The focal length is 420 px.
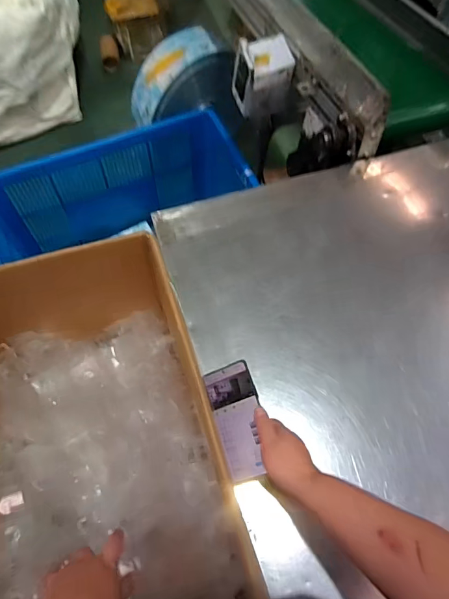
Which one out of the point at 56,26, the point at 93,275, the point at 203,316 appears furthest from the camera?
the point at 56,26

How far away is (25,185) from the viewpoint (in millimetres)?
1299

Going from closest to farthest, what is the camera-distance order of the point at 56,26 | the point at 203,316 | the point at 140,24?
1. the point at 203,316
2. the point at 56,26
3. the point at 140,24

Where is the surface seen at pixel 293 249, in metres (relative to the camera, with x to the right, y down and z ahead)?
(0.116, -0.085, 0.736)

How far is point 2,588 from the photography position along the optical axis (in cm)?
52.3

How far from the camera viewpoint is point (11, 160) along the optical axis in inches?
81.73

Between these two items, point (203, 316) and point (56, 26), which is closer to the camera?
point (203, 316)

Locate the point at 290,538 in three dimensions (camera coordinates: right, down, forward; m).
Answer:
(0.087, 0.322, 0.555)

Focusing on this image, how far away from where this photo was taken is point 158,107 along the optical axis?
157.5 centimetres

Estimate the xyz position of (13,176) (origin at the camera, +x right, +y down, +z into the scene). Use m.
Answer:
(-0.659, -0.383, 1.262)

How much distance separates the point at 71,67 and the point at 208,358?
6.175 ft

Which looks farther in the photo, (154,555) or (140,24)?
(140,24)

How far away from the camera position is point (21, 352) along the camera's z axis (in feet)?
2.575

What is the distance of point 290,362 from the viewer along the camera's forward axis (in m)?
0.664

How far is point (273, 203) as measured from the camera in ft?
2.675

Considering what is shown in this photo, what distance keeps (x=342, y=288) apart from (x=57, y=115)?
72.99 inches

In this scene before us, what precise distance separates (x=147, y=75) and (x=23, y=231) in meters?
0.747

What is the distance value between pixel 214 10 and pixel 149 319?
2.228 metres

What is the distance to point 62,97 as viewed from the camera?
1.967m

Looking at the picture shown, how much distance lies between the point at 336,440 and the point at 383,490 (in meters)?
0.084

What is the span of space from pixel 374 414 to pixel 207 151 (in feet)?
3.477

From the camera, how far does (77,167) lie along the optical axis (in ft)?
4.464

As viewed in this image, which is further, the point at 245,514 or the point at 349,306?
the point at 349,306
